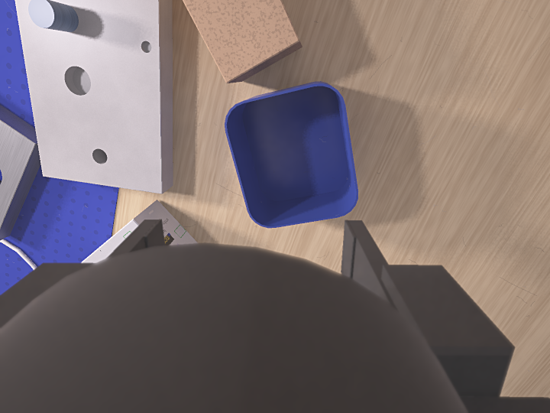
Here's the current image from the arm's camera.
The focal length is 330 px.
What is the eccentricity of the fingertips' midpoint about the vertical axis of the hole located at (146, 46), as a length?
approximately 13.7 cm
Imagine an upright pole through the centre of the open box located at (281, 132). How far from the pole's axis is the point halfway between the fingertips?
approximately 0.8 cm
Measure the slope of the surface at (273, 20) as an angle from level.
approximately 0 degrees
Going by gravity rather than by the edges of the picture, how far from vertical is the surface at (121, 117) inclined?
approximately 90 degrees
